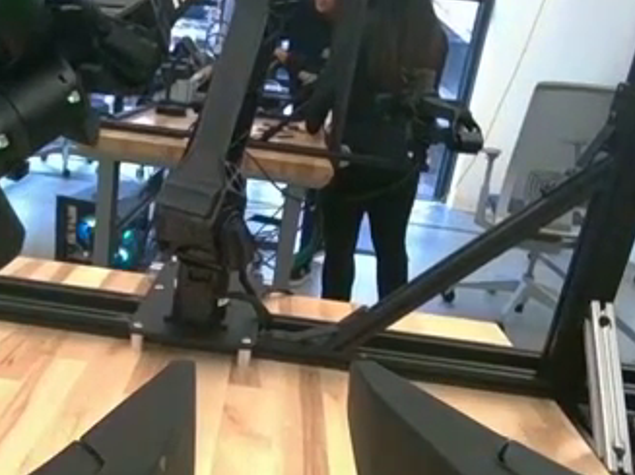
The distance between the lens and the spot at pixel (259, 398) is 55.2 cm.
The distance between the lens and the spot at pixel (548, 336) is 65.4 cm.
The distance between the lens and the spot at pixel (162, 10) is 46.3 cm.
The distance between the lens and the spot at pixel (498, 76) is 395.1 cm.
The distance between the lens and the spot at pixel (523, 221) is 59.6 cm.
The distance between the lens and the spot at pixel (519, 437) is 56.8 cm.
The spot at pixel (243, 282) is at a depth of 65.2 cm.
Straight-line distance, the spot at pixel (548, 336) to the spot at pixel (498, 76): 354.8 cm.
